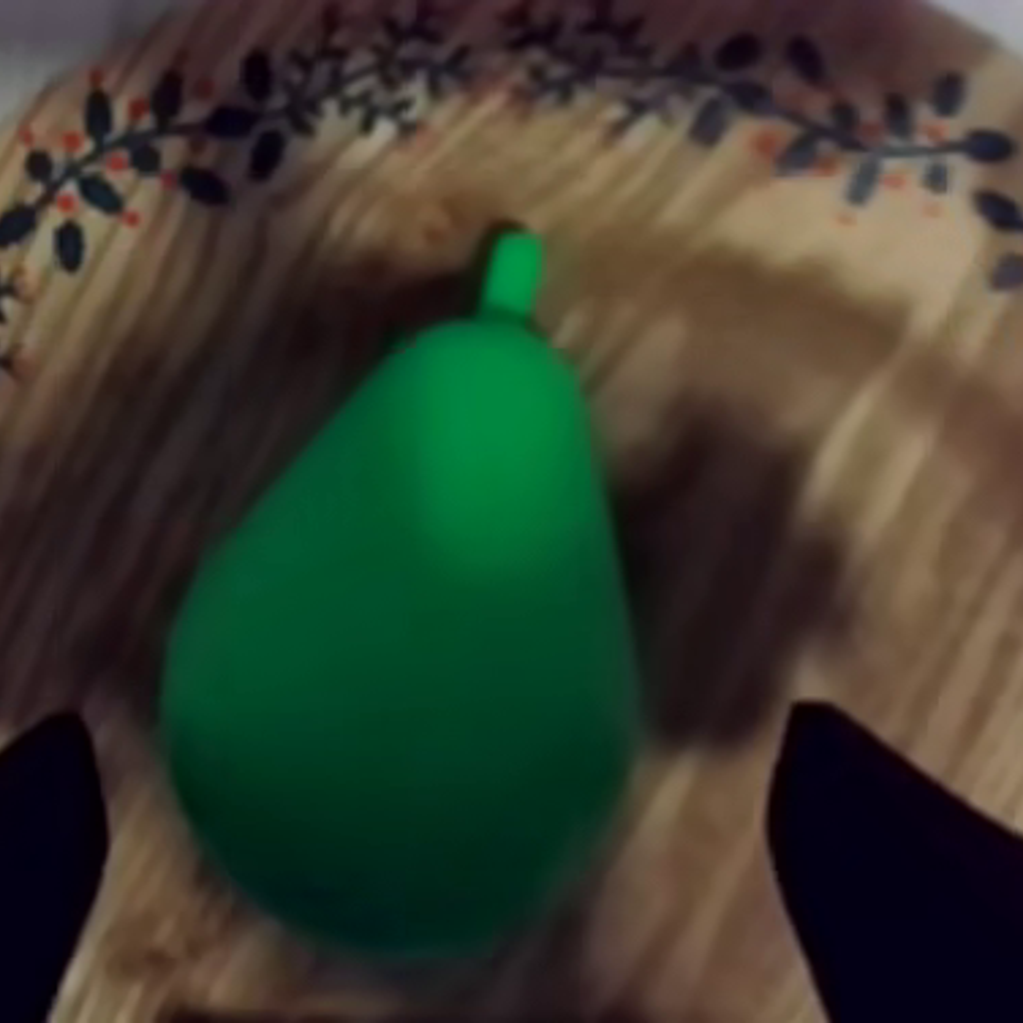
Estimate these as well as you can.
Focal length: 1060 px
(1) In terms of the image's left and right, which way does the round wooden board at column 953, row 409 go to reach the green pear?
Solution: left
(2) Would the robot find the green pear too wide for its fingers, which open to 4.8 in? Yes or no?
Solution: No.
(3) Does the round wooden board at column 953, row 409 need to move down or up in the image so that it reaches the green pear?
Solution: down
